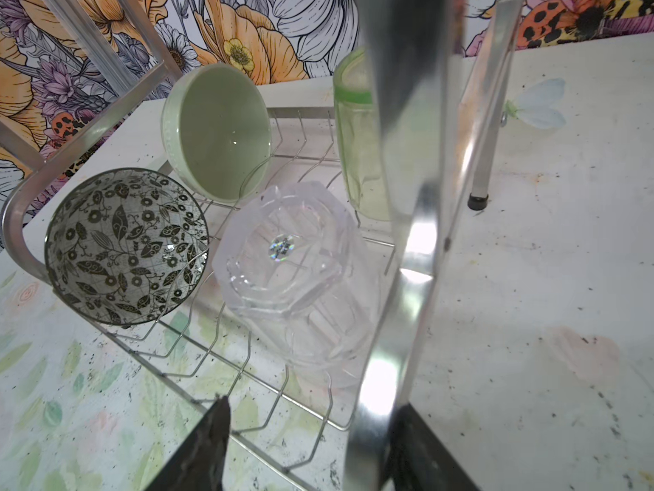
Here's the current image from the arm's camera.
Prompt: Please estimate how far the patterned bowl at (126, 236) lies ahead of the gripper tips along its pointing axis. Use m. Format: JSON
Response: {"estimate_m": 0.168}

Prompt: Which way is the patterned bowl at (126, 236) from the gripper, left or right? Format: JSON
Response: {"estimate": "left"}

